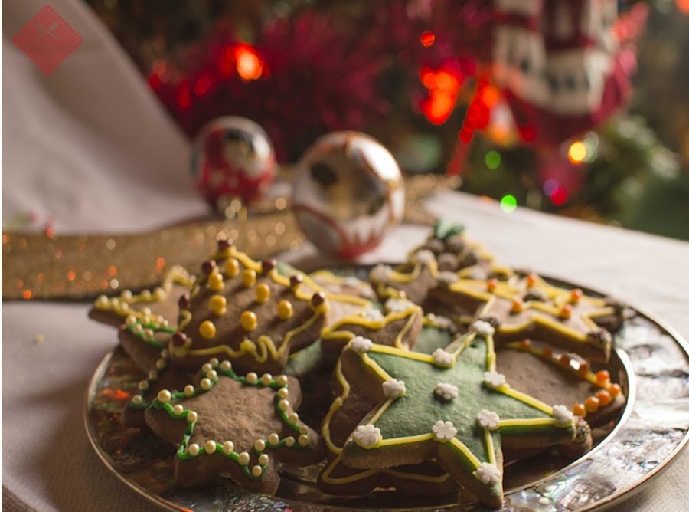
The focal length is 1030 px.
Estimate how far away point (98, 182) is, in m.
0.659
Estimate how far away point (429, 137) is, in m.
0.767
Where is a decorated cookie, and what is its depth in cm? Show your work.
Pixel: (444, 411)
Edge pixels: (341, 395), (582, 439)
Size in pixels = sqrt((582 - 341)^2 + (439 - 395)^2) = 245 px
Actual size ≈ 8.9 cm
Depth = focal length * actual size / size in pixels = 1030 * 8.9 / 245 = 37.4 cm
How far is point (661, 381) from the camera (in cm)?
41.4
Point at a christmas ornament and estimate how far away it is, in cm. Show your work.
Pixel: (347, 194)
Edge pixels: (347, 258), (348, 131)
Size in pixels = sqrt((348 - 347)^2 + (258 - 131)^2) = 127 px
Actual size ≈ 6.7 cm
Depth = focal length * actual size / size in pixels = 1030 * 6.7 / 127 = 54.3 cm
